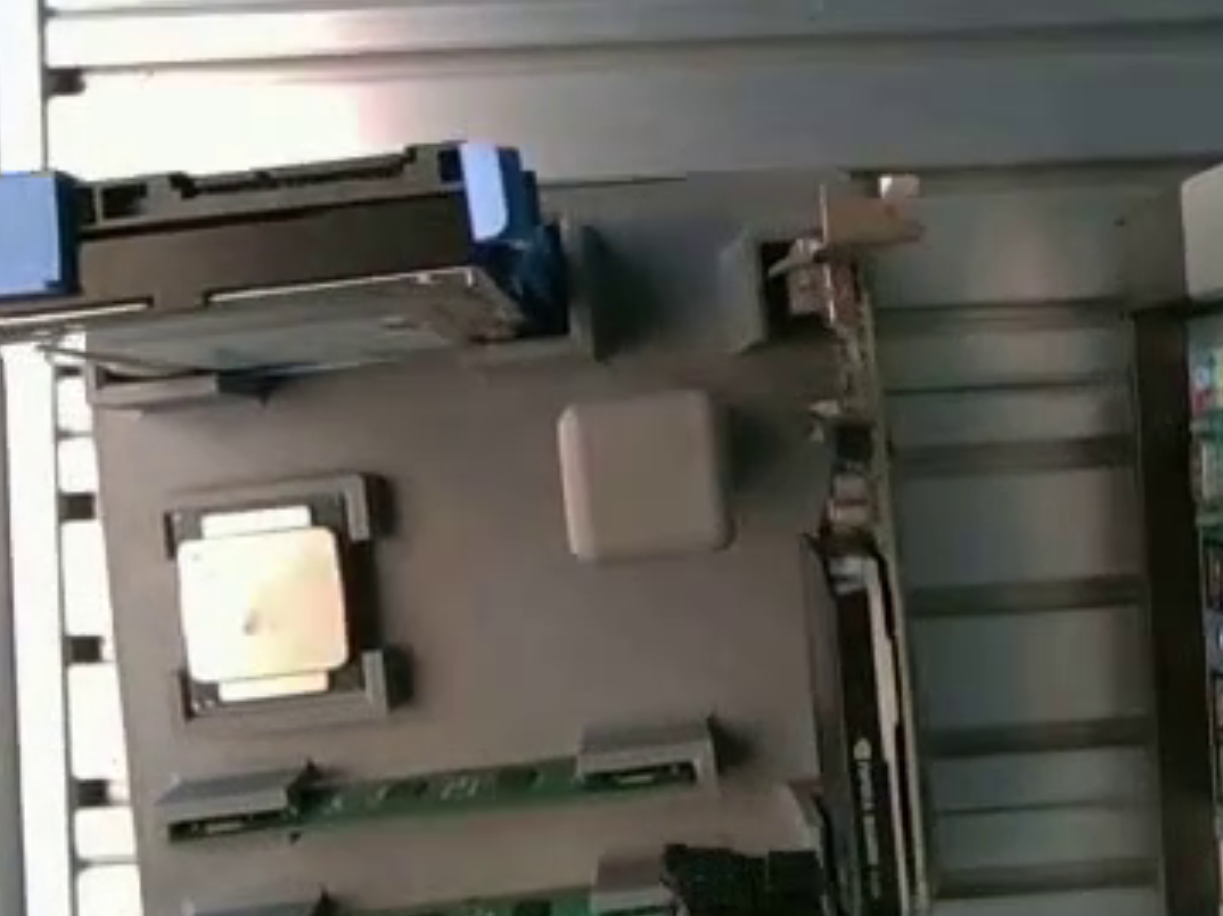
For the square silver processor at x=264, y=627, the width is 4.2 centimetres.
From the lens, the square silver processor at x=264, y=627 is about 35.3 centimetres away.
